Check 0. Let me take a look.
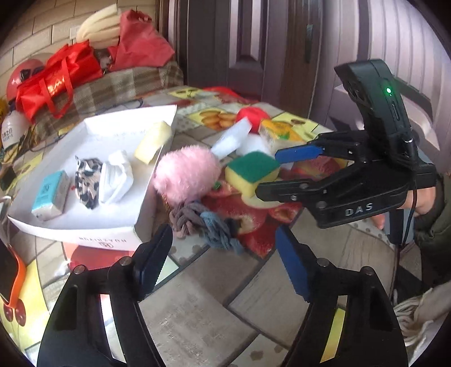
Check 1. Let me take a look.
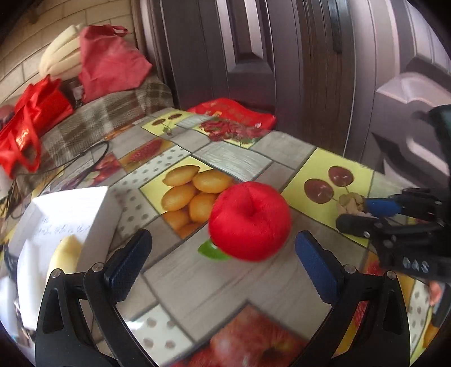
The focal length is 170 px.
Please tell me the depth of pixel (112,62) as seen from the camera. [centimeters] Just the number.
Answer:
38
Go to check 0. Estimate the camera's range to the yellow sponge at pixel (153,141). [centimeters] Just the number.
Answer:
21
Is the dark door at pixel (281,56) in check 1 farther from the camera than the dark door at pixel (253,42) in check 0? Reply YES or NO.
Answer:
NO.
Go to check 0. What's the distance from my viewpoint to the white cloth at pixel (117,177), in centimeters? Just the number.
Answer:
16
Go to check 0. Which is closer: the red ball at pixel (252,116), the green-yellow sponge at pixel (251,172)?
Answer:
green-yellow sponge
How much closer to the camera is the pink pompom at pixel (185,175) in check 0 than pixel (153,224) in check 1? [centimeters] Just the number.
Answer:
3
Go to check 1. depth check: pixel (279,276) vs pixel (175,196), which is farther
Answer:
pixel (175,196)
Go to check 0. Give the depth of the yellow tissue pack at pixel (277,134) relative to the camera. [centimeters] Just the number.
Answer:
22
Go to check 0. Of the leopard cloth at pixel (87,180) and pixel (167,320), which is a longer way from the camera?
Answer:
leopard cloth at pixel (87,180)
